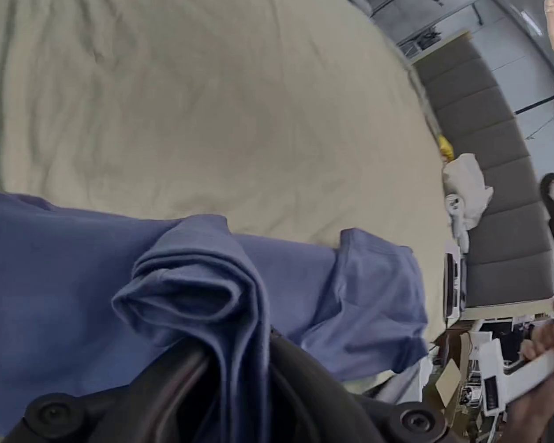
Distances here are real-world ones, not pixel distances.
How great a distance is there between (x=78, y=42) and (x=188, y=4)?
14.9 centimetres

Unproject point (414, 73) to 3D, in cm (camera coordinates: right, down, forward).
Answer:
(64.7, -65.3, 90.2)

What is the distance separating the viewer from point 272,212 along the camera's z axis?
0.218 metres

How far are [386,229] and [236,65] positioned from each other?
0.964 feet

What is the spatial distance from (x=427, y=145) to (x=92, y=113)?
0.793 meters

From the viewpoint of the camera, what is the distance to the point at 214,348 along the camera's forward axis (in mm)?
79

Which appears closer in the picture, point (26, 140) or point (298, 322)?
point (26, 140)

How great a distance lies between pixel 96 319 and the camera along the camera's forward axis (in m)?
0.114

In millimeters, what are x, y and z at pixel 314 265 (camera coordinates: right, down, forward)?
(34, 39, 218)

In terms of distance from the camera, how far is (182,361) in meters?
0.069

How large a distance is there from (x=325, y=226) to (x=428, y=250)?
13.28 inches

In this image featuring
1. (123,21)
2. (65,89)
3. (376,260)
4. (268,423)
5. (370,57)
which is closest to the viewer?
(268,423)

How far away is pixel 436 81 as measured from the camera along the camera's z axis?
0.869 meters

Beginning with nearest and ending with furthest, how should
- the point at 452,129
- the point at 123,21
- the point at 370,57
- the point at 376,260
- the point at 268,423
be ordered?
the point at 268,423 < the point at 123,21 < the point at 376,260 < the point at 370,57 < the point at 452,129

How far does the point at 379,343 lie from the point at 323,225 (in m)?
0.144

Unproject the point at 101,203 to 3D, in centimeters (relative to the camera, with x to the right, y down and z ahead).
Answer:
(-10.9, -1.1, 13.0)

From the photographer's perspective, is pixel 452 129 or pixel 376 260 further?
pixel 452 129

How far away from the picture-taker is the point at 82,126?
5.00 inches

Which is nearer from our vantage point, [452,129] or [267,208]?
[267,208]

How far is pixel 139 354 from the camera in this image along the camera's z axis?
0.126 metres

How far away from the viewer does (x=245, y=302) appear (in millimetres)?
89

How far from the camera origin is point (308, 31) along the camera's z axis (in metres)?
0.364

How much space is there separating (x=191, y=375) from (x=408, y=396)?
1.465 feet
